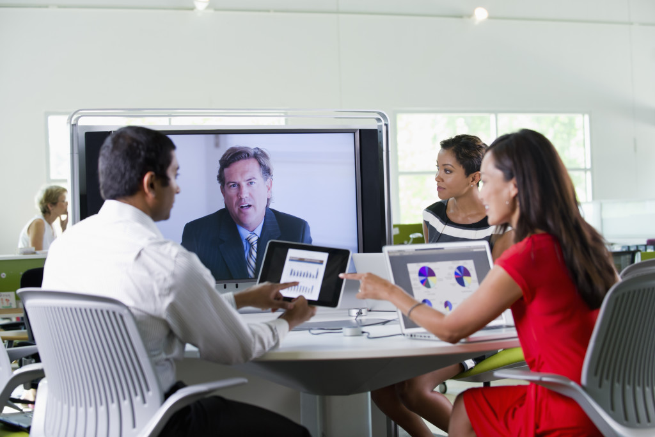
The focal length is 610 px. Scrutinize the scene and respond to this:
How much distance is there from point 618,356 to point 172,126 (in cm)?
181

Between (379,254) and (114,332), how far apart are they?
115 cm

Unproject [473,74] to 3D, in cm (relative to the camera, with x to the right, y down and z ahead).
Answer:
(216, -214, 900)

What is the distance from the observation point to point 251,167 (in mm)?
2477

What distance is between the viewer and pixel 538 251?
1478mm

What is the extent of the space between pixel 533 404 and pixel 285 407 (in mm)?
1245

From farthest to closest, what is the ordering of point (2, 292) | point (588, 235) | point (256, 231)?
point (2, 292), point (256, 231), point (588, 235)

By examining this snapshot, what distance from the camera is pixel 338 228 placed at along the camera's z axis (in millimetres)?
2531

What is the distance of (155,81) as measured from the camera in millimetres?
8008

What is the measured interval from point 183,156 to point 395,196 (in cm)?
662

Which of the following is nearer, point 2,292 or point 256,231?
point 256,231

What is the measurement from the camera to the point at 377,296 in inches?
67.5

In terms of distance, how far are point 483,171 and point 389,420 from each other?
133cm

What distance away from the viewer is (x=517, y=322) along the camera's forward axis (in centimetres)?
157

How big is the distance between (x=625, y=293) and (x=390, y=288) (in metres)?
0.60

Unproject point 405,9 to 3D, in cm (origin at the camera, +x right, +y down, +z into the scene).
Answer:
(112, -301, 875)

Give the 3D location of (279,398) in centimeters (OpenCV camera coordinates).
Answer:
(-20, 74, 249)

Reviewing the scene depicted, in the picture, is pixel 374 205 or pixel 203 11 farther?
pixel 203 11

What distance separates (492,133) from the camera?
9164 mm

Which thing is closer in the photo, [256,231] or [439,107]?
[256,231]

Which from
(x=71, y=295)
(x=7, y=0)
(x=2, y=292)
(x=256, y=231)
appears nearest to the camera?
(x=71, y=295)

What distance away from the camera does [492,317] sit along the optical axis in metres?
1.50

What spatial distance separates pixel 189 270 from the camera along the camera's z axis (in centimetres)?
137
